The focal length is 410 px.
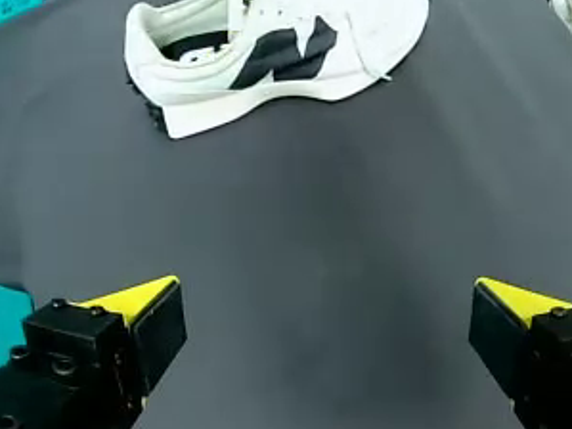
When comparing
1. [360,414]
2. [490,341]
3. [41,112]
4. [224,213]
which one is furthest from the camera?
[41,112]

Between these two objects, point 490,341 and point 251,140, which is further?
point 251,140

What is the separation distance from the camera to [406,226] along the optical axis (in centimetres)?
32.4

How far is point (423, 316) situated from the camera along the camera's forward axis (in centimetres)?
30.2

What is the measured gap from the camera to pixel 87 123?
1.231 feet

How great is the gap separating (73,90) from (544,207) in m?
0.495

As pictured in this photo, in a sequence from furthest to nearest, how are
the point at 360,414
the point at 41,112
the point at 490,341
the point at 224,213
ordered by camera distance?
the point at 41,112, the point at 224,213, the point at 360,414, the point at 490,341

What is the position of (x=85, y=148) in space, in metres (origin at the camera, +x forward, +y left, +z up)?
(0.367, 0.203, 0.057)

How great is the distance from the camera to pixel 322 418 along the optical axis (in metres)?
0.287

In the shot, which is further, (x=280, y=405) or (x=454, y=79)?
(x=454, y=79)

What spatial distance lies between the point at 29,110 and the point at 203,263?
27.9 centimetres

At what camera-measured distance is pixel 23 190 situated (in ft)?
1.176

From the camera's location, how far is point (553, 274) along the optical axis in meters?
0.299

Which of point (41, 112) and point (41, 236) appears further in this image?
point (41, 112)

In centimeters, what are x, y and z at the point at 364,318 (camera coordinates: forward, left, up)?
(30.6, -5.9, -8.3)

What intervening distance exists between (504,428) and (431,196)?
0.215 metres

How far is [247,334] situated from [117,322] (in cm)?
24.2

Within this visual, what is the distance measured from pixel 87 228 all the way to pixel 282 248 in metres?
0.181

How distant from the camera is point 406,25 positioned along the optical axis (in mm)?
332

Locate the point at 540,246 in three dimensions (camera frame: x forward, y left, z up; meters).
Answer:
(0.307, -0.221, -0.038)

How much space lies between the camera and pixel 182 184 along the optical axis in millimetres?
349

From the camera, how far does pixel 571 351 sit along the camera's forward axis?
0.209ft

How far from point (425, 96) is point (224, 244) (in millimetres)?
229
